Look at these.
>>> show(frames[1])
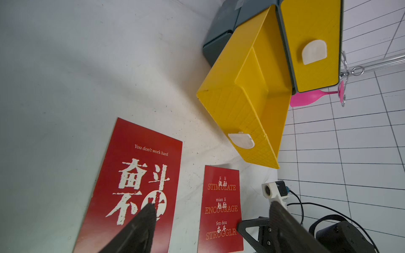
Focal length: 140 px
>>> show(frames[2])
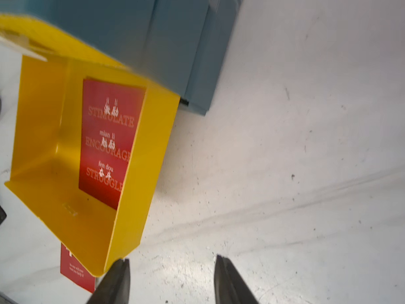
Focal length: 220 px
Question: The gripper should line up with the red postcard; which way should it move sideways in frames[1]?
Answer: Left

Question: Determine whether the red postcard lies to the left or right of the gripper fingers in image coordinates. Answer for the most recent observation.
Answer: Left

